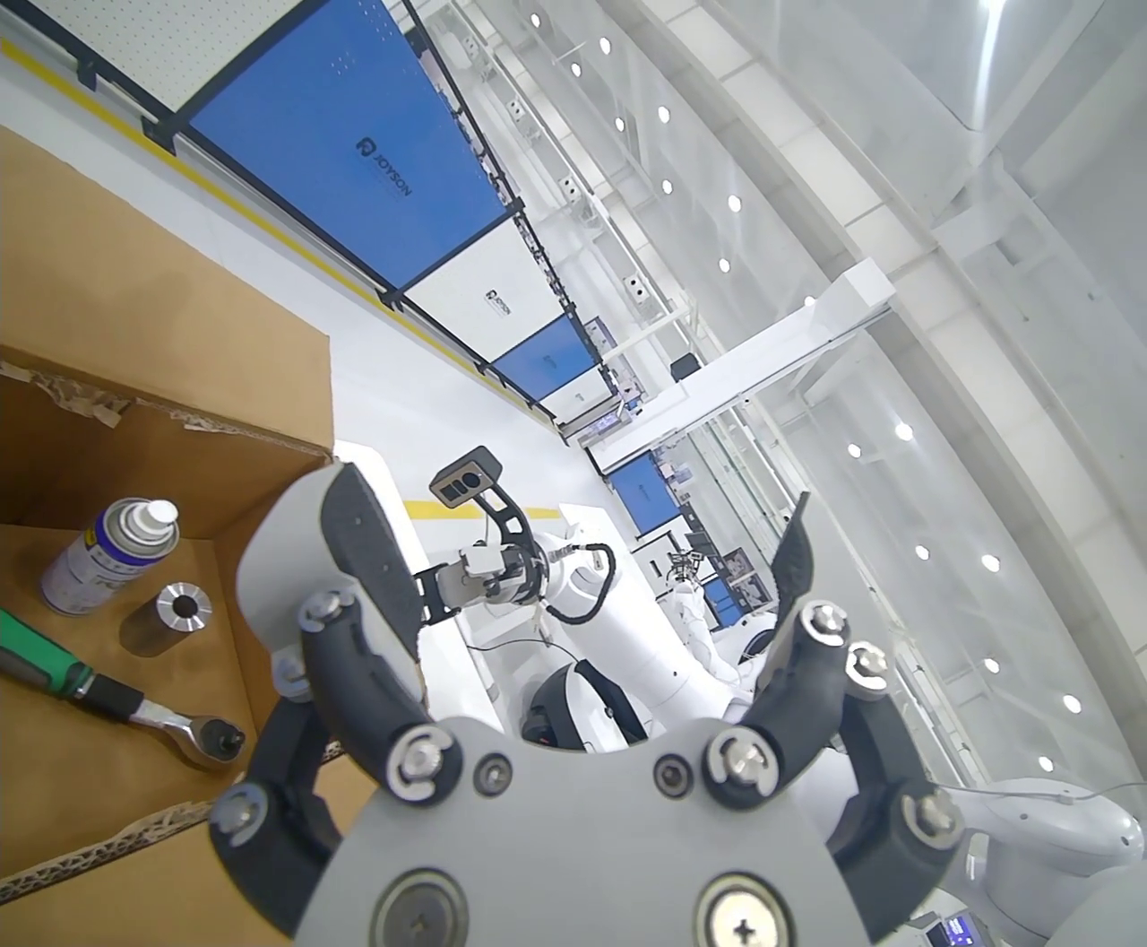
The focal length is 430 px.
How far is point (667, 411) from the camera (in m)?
6.303
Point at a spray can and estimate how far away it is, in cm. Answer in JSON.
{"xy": [133, 534], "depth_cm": 24.7}
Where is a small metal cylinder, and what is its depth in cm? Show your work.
Position in the image: (176, 612)
Opposite edges: (129, 650), (202, 591)
Span in pixels = sqrt((202 - 129)^2 + (650 - 591)^2) = 94 px
Physical span: about 6.2 cm
Distance = focal length * physical span / span in pixels = 430 * 6.2 / 94 = 28.4 cm
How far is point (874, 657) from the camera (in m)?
0.080
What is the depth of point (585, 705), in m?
1.801
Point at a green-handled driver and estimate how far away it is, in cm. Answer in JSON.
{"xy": [197, 738], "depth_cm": 28.4}
